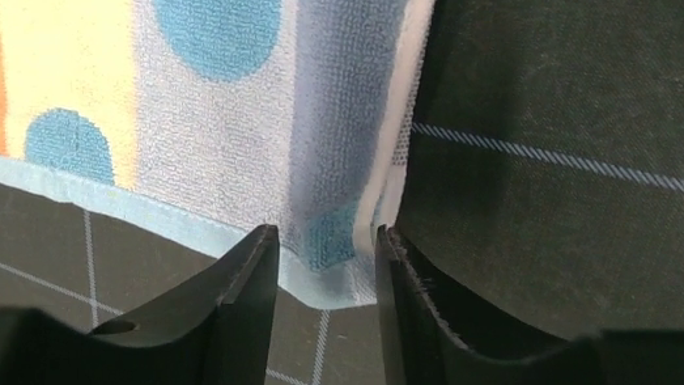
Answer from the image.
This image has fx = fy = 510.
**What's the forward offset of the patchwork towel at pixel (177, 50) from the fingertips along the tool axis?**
5.0cm ahead.

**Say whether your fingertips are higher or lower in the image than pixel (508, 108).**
The fingertips are lower in the image.

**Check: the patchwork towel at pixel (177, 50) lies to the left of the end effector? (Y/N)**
Y.

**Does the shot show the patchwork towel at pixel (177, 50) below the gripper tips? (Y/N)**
N.

